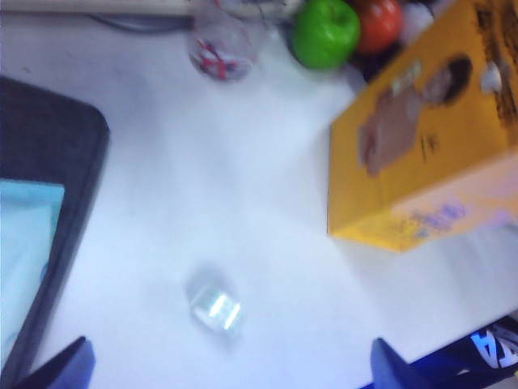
Prompt: need to line up on the green apple located at column 326, row 30, how much each way
Report lengths in inches.
Response: 2.9 right, 1.6 up

Prompt: Is the pale blue wipes packet located at column 29, row 204 positioned less than 4 inches from the arm's fingertips? (Y/N)
Response: N.

Prompt: What advance is still needed to bring the fingertips level with the green apple located at column 326, row 30? Report lengths in inches. Leave out the unit.
Response: 15.6

